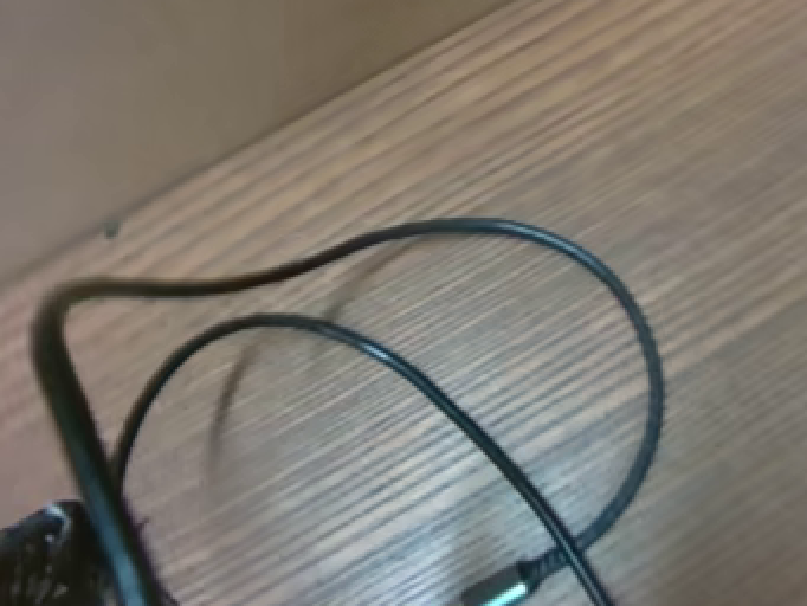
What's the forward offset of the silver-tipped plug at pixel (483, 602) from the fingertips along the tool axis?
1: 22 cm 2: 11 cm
2
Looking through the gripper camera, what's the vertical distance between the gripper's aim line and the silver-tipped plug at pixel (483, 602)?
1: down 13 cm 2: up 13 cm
1
